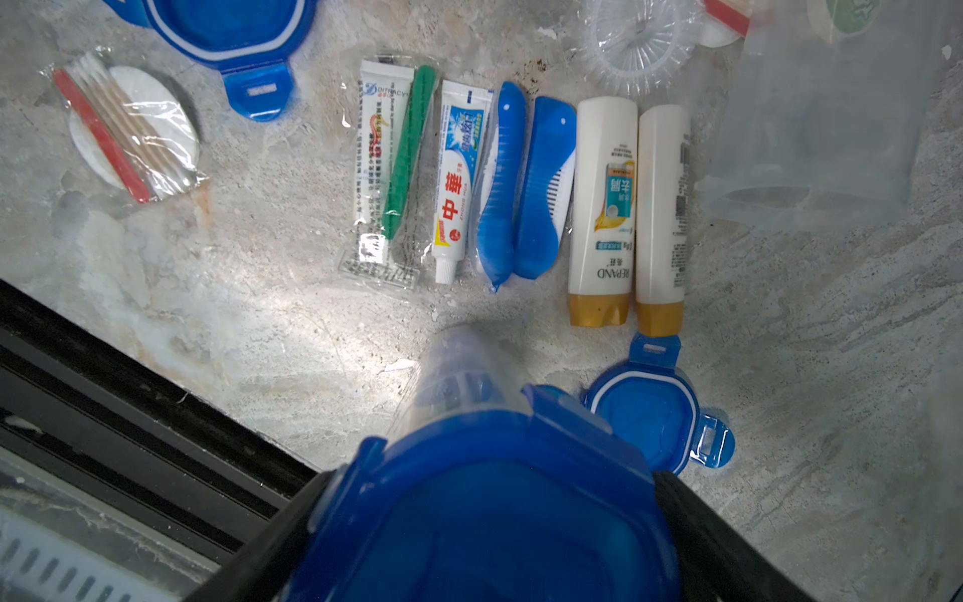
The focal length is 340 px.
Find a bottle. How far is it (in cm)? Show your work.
Location: (603, 195)
Endpoints: (571, 210), (633, 213)
Size in pixels = √((633 - 571)² + (213 - 210)²) = 62 px
Actual size ≈ 3.7 cm
Depth = focal length · actual size / size in pixels = 340 · 3.7 / 62 = 20.3 cm
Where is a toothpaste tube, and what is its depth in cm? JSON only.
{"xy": [466, 101], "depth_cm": 19.8}
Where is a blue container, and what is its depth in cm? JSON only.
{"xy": [238, 36], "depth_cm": 17.8}
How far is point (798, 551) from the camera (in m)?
0.278
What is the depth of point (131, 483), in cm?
20.2
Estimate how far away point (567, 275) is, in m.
0.221
